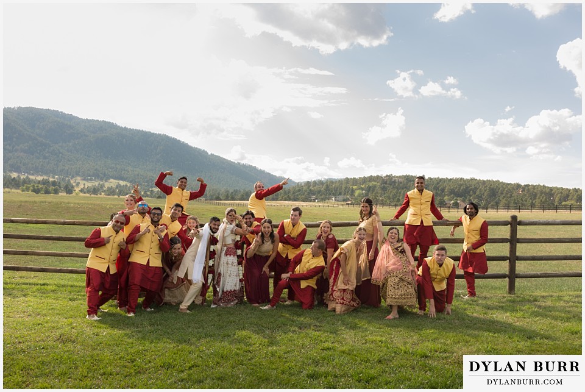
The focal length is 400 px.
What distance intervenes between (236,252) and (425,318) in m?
3.54

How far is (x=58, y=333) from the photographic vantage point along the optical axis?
579cm

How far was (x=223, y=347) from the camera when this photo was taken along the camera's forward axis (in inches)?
212

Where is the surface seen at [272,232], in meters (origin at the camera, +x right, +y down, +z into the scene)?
(-0.38, 0.70, 7.73)

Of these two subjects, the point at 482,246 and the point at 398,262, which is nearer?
the point at 398,262

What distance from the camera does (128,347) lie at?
533 cm

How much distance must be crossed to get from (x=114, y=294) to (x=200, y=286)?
1494mm

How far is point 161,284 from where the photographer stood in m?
7.29

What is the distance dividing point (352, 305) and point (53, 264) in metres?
11.0

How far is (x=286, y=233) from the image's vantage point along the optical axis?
790 centimetres

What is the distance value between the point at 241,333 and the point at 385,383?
226cm

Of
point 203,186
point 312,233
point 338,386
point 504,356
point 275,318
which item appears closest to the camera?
point 338,386

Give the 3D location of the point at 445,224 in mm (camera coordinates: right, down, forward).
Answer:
(3287, 604, 8680)

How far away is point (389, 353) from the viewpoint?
5.24 metres

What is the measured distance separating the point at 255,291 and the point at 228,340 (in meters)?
2.02

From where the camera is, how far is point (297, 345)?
18.1 ft

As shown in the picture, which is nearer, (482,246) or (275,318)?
(275,318)

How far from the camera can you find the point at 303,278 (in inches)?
289

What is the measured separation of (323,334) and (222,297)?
234cm

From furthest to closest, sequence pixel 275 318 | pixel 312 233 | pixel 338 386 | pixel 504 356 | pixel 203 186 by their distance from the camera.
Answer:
pixel 312 233 → pixel 203 186 → pixel 275 318 → pixel 504 356 → pixel 338 386

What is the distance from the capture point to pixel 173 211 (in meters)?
7.41

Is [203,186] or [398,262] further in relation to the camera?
[203,186]

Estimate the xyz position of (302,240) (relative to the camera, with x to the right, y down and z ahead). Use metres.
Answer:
(0.19, 0.86, 7.80)
